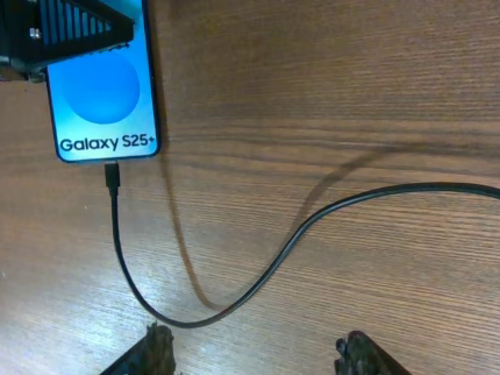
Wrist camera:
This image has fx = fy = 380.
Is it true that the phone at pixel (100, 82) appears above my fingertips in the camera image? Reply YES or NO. YES
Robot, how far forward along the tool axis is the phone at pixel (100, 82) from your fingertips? 22.5 centimetres
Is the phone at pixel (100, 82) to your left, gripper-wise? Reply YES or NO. YES
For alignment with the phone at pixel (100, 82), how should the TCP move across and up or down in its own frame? left by 12.3 centimetres and up by 4.0 centimetres
